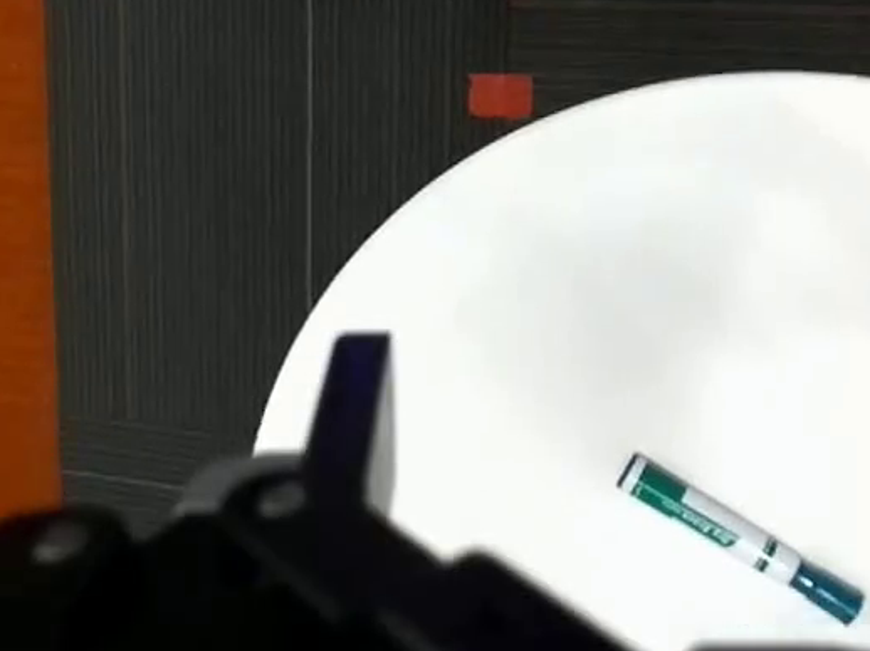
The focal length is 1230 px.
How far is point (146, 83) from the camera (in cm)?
140.8
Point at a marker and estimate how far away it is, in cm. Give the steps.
Pixel: (649, 484)
Endpoints: (625, 468), (859, 613)
Size in the image = sqrt((859 - 625)**2 + (613 - 468)**2) = 275 px
Physical size ~ 13.6 cm
Distance from the camera = focal length * physical size / size in the image = 1230 * 13.6 / 275 = 60.8 cm
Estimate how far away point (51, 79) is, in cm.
143.9
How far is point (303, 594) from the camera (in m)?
0.103
